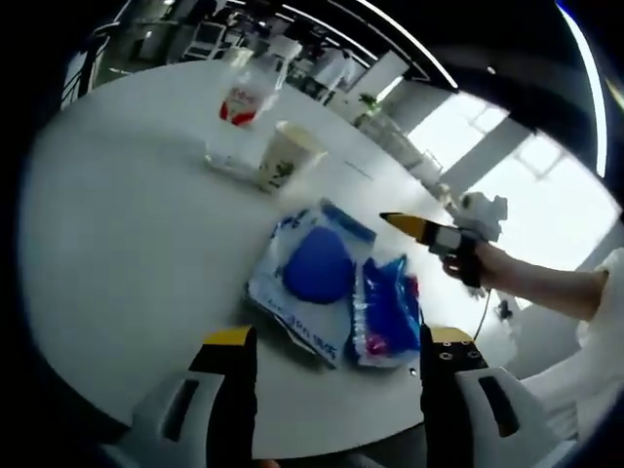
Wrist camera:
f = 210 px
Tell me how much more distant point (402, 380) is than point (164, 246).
Roughly 0.074 metres farther from the camera.
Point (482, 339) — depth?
The camera is 0.483 metres from point (482, 339).
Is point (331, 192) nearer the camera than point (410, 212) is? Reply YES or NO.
YES
